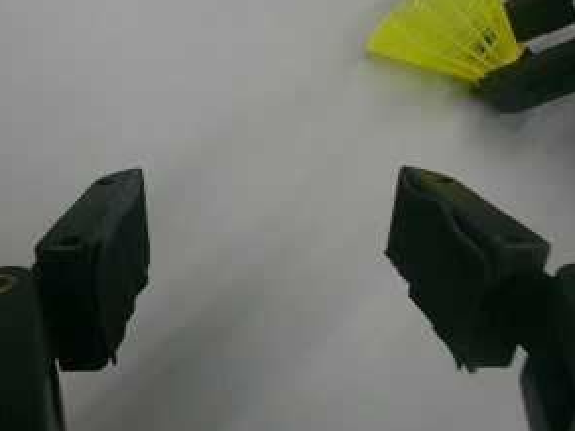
Distance of point x=325, y=430 from the lens? Tell me briefly.
Answer:
I'd say 14.9 centimetres.
What distance separates point x=434, y=154 from the camera? Tell me briefly.
Answer:
Its depth is about 21.1 centimetres.
Need depth of point x=509, y=99 from the camera. Tell me briefly.
Answer:
Depth: 21.4 centimetres.
More than 50 centimetres between the camera and point x=560, y=156? Answer yes or no.
Answer:
no
